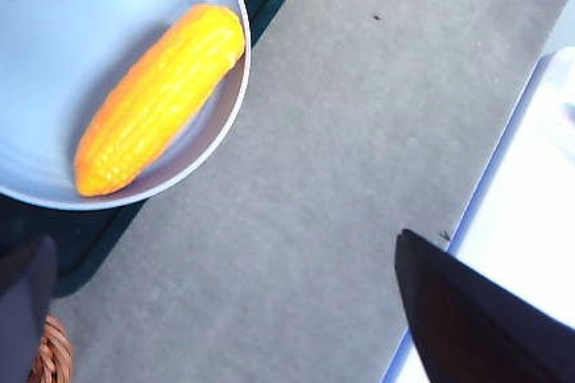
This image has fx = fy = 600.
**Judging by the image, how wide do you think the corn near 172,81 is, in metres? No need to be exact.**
about 0.05 metres

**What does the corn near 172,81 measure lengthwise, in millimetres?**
about 142 millimetres

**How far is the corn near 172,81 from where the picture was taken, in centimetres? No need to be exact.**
about 35 centimetres

